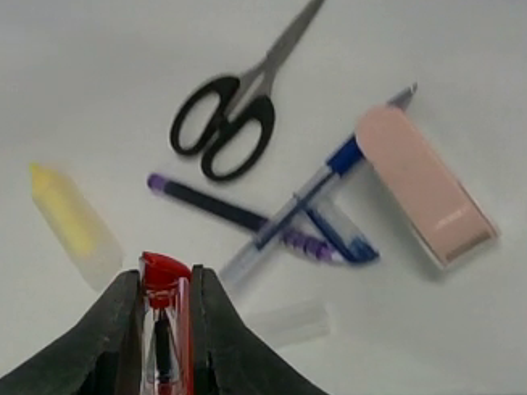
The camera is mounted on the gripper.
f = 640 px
Looking from the camera, where would a wedge on the pink eraser block at x=450, y=223 stop it from drifting sideways into the scissors, right or left? left
Were the wrist camera rolled upside down about its lens axis, would the scissors show up to the right or left of the pink eraser block at x=450, y=223? right
If fog creeps into the image from the top edge, which of the scissors or the pink eraser block at x=450, y=223 is swallowed first? the scissors
In top-left-origin pixel coordinates, would checking whether the y of the pink eraser block at x=450, y=223 exceeds the y of the scissors return true? yes
